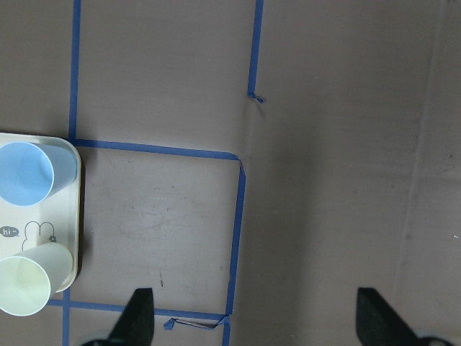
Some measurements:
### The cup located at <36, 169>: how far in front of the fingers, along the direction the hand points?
12.0 inches

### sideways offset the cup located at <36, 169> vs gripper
11.2 inches to the left

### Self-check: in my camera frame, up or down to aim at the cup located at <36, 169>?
up

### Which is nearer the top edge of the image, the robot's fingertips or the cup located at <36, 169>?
the cup located at <36, 169>

